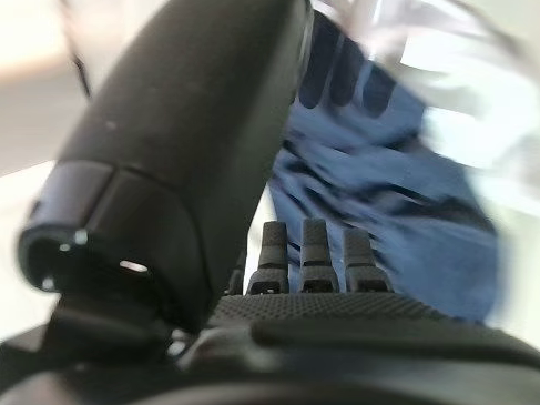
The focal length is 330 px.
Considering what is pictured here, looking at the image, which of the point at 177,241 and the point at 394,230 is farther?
the point at 394,230

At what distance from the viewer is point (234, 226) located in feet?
0.215

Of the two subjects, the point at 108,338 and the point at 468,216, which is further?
the point at 468,216

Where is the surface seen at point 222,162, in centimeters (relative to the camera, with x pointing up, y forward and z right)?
(0.7, 6.1, -0.9)

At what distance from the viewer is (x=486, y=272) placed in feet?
1.026

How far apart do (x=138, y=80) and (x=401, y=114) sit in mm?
291

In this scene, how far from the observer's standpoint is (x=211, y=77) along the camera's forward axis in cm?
6.4

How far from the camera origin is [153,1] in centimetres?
53.6

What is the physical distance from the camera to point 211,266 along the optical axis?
0.197 feet

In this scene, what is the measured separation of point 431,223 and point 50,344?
12.96 inches

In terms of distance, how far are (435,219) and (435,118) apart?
0.094 m

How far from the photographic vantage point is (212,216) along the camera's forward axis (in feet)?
0.194

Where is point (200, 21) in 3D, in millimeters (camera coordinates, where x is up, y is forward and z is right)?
(37, 70, -14)

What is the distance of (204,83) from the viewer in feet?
0.205

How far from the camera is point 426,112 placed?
11.75 inches

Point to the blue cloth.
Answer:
(408,192)
